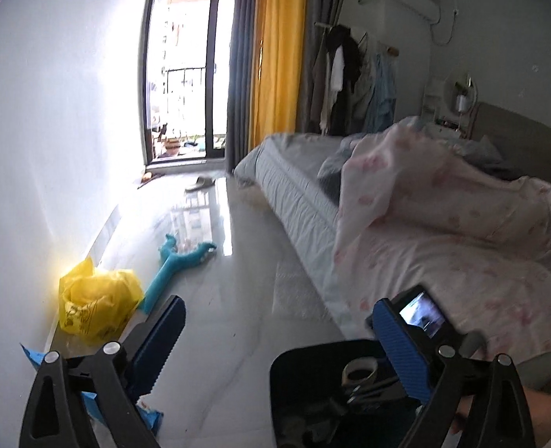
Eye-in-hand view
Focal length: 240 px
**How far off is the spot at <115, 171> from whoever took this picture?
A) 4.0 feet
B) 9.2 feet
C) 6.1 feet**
A)

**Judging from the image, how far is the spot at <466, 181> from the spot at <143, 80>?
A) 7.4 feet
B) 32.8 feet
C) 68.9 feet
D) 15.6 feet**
A)

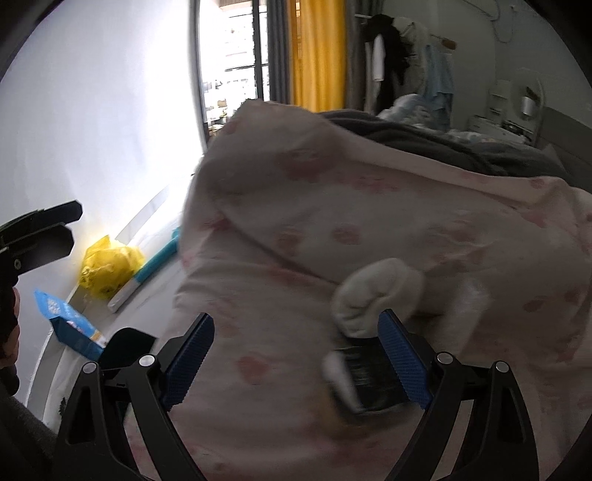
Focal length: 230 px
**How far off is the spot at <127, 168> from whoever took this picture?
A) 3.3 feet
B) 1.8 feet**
A)

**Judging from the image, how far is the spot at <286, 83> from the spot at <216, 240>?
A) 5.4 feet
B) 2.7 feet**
A)

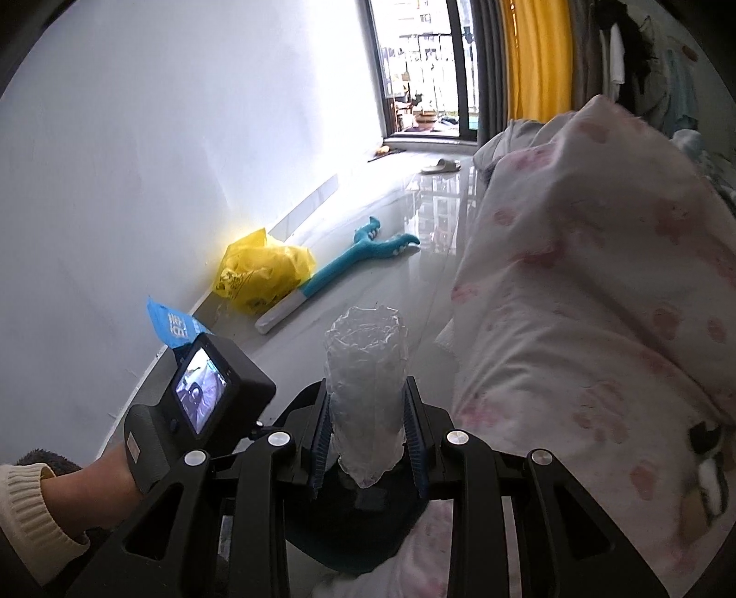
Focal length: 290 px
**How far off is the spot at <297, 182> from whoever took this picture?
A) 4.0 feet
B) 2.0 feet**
A)

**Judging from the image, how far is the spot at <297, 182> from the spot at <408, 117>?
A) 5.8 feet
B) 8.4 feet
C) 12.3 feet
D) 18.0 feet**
A)

